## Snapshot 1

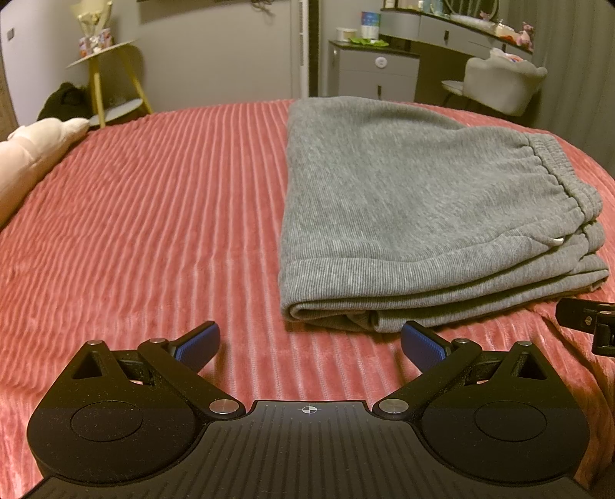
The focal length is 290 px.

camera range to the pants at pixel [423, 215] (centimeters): 18.3
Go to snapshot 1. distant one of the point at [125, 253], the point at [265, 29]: point at [265, 29]
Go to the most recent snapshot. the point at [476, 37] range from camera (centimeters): 103.0
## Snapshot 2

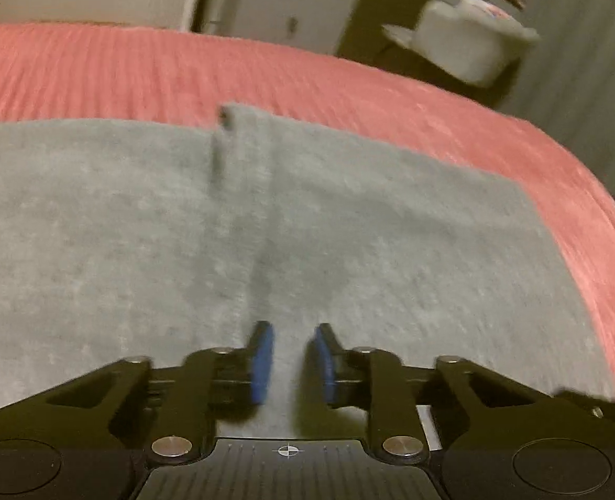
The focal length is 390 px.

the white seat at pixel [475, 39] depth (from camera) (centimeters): 121.7
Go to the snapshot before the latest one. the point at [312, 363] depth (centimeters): 15.2
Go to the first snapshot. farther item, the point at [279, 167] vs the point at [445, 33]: point at [445, 33]
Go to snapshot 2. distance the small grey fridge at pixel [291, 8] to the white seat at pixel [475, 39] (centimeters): 69.8
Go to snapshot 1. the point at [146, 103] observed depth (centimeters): 147.3
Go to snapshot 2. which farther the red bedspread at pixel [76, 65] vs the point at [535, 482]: red bedspread at pixel [76, 65]
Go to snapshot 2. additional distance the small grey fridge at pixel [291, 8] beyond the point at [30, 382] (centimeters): 114.9
